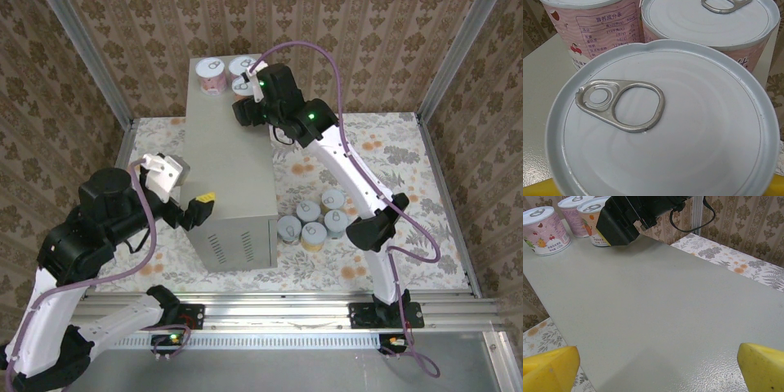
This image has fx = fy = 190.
> Judge whether the pink cans at pixel (712, 20) lies more than 4 centimeters away from the camera.
yes
> Please compute the straight-line distance between the pink cans at pixel (712, 20) and the surface at (710, 28). In cm, please. Use a full sentence.
The distance of the pink cans at pixel (712, 20) from the surface at (710, 28) is about 0.8 centimeters.
> Where along the depth axis is the surface at (649, 14), counting from the camera? In cm, please. Use a full sentence.
The surface at (649, 14) lies at roughly 10.7 centimeters from the camera.
